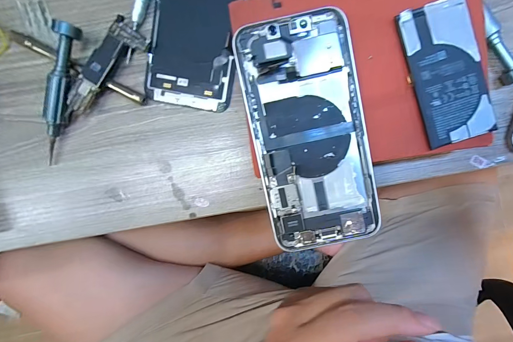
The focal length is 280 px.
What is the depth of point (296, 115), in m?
0.181
